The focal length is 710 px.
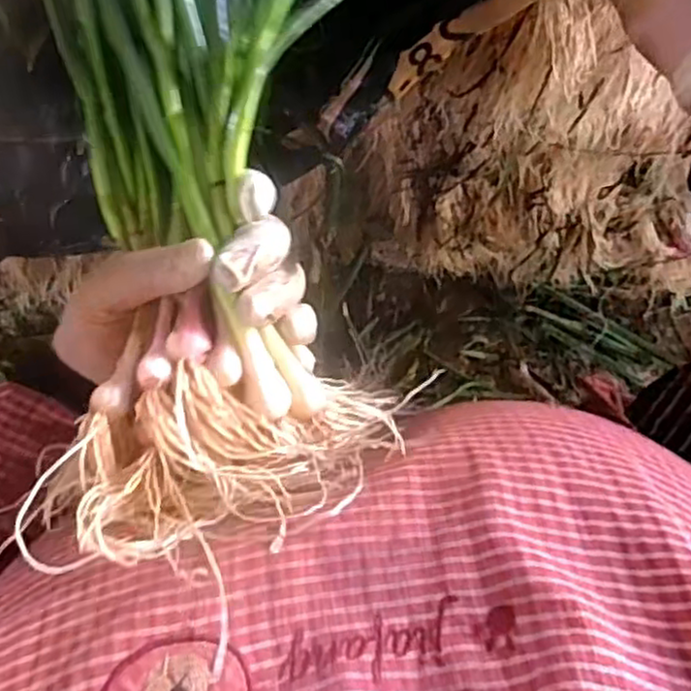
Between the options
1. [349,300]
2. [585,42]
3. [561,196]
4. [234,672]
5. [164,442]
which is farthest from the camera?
[349,300]

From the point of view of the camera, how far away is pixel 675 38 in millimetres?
373

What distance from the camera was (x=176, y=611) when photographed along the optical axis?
0.235 meters

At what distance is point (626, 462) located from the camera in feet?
0.956

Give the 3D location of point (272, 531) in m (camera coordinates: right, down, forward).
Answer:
(-0.027, 0.061, 0.255)

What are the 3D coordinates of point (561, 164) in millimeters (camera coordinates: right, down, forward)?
(197, -174, 665)

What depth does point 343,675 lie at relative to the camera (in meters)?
0.230

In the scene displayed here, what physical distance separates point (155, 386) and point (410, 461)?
3.99 inches

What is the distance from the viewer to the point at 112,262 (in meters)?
0.297

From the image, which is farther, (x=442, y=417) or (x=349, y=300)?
(x=349, y=300)

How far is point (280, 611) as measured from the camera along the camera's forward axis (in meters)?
0.243

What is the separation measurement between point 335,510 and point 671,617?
10.6 centimetres

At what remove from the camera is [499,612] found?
243 mm

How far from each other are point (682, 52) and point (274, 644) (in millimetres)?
343

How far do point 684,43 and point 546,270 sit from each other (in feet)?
1.644

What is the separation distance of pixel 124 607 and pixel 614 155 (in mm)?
560

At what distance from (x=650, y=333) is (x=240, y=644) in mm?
828

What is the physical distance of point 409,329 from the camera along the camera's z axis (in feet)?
2.873

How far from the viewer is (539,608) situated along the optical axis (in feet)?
0.789

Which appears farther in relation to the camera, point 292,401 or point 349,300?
point 349,300

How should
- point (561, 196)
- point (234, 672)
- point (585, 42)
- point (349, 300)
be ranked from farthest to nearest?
point (349, 300) → point (561, 196) → point (585, 42) → point (234, 672)

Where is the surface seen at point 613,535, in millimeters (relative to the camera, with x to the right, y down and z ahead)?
(88, 61, 263)

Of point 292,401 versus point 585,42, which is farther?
point 585,42
